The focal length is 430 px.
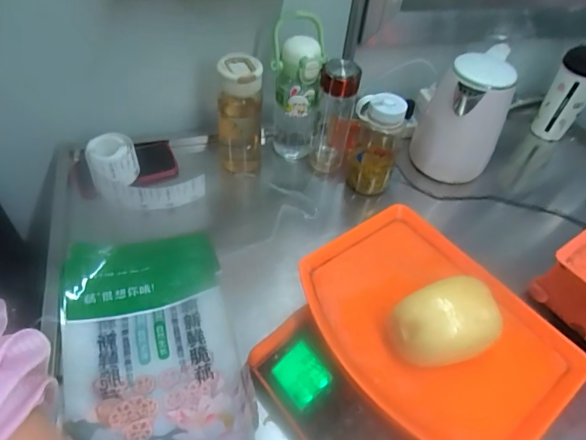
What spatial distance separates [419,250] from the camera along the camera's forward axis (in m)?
0.548

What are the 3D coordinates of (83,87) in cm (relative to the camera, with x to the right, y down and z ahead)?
(-36.7, -23.3, 74.9)

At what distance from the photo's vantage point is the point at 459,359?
0.433m

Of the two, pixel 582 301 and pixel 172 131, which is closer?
pixel 582 301

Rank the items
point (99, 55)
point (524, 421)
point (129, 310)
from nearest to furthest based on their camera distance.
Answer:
point (524, 421) < point (129, 310) < point (99, 55)

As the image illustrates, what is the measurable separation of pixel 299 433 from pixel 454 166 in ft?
1.909

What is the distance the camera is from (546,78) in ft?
3.112

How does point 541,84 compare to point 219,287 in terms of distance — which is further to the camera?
point 541,84

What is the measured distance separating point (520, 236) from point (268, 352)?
1.163 m

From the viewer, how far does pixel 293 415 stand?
0.494 m

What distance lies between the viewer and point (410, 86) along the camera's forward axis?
87.9 centimetres

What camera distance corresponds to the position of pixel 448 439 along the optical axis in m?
0.400

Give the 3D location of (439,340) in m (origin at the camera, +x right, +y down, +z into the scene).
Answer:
(0.141, 0.117, 0.412)

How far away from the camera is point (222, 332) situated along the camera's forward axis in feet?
1.868

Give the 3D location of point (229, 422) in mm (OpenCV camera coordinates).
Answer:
(-73, 232, 491)

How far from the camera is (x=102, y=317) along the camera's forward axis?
1.849 feet

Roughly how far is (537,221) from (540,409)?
1.089 metres

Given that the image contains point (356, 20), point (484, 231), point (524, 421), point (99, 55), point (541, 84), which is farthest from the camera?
point (484, 231)

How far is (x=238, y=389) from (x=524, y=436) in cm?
30.2

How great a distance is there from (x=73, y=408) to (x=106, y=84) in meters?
0.525

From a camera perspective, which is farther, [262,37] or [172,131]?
[172,131]

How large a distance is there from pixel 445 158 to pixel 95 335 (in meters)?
0.664

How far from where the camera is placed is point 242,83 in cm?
64.9
